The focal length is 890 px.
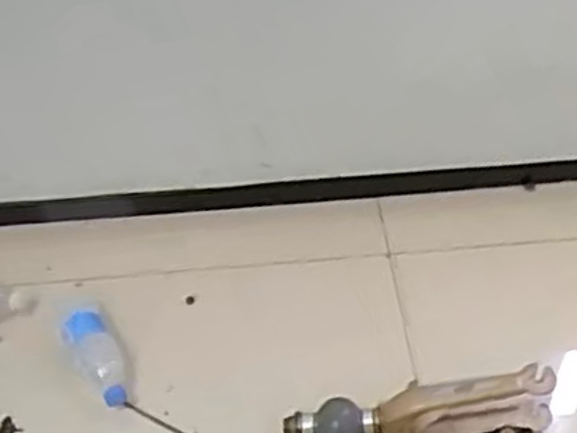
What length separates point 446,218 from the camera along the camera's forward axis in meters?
1.513

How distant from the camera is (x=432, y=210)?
153.0cm

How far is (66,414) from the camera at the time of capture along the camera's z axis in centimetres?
125.3

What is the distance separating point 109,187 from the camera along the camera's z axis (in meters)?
1.512

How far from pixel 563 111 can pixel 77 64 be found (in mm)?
853

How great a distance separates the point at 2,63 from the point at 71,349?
0.444 meters

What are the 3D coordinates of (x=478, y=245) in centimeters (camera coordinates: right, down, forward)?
(31.5, 4.7, 147.1)

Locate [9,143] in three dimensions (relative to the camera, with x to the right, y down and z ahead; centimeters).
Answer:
(-45.5, -11.9, 148.1)

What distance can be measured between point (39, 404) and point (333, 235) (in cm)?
53.7

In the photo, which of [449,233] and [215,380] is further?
[449,233]

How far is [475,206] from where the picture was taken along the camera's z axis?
154.1cm

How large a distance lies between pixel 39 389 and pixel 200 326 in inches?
9.81

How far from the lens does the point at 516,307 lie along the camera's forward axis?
57.00 inches

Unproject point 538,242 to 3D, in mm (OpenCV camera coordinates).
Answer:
(419, 43, 1483)

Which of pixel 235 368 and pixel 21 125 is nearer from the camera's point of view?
pixel 235 368

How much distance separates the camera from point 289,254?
1475 millimetres

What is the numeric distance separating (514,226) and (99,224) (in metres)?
0.698

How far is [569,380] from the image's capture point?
204.0 centimetres

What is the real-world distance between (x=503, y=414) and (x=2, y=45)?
35.44 inches

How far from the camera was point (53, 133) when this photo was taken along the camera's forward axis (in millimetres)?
1472

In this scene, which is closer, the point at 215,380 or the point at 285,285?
the point at 215,380
